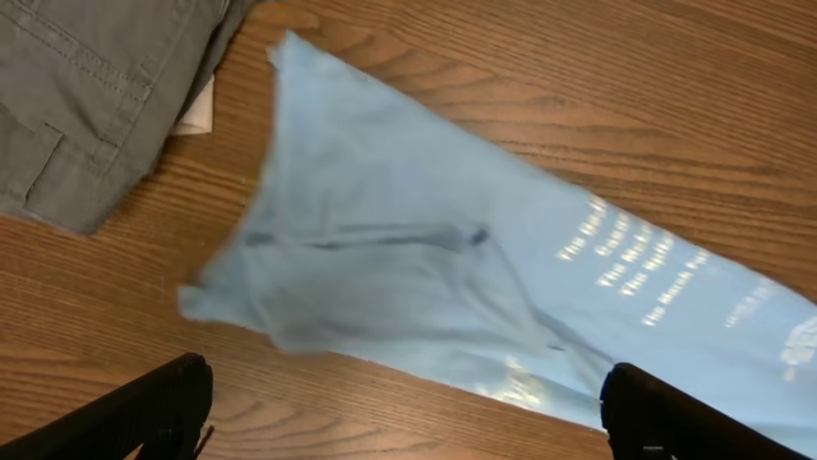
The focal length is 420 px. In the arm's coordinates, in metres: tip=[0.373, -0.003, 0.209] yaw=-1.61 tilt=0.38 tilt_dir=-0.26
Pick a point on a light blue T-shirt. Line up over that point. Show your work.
Light blue T-shirt: at (421, 260)
Going straight down, the gripper lands at: (384, 253)
Error right in the image ≈ 0.027 m
Error up in the image ≈ -0.005 m
Image right, in the arm's axes = (cos(yaw), sin(yaw)) = (cos(-1.61), sin(-1.61)) = (-0.039, -0.999)
Image up, in the arm's axes = (-sin(yaw), cos(yaw)) = (0.999, -0.039)
Move = error right · image right + error up · image up = 0.027 · (-0.039, -0.999) + (-0.005) · (0.999, -0.039) = (-0.006, -0.027) m
Target = tip + move = (0.373, -0.003) + (-0.006, -0.027) = (0.367, -0.030) m
Length of the move = √((-0.006)² + (-0.027)²) = 0.028 m
Lined up before the move (within 0.02 m)? 0.028 ≥ 0.02, so no
